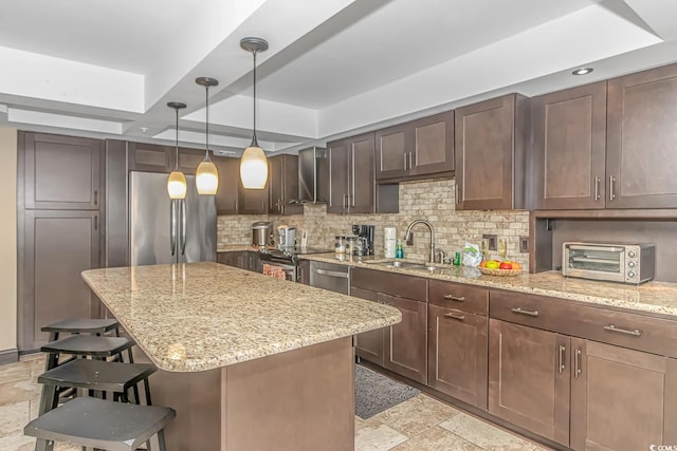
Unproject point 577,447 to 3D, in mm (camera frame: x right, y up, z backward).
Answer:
(1292, -1204, -2172)

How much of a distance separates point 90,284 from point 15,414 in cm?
116

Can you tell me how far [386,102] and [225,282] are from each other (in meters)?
2.17

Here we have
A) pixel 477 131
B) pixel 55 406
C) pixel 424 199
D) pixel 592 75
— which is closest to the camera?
pixel 55 406

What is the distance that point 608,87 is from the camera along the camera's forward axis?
2.39 m

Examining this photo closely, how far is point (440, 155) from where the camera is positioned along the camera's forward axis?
3.27m

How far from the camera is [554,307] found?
226 centimetres

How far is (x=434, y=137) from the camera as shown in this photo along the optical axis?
3318 mm

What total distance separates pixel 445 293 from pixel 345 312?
136cm

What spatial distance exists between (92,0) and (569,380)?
11.0ft

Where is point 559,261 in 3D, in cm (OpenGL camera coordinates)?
(164, -27, -298)

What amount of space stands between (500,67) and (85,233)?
4.27m

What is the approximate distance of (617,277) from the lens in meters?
2.41

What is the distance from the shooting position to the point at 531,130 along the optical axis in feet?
9.15

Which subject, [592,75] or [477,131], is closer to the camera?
[592,75]

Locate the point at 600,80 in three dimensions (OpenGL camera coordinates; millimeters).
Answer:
(1602, 887, -2453)

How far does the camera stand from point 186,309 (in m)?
1.80

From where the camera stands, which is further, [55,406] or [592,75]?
[592,75]

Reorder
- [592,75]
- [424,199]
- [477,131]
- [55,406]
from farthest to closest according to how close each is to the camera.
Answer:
[424,199] → [477,131] → [592,75] → [55,406]

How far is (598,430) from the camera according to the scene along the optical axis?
6.86 ft

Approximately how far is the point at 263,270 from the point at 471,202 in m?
2.74

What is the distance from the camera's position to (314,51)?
286cm

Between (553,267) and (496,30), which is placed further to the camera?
(553,267)
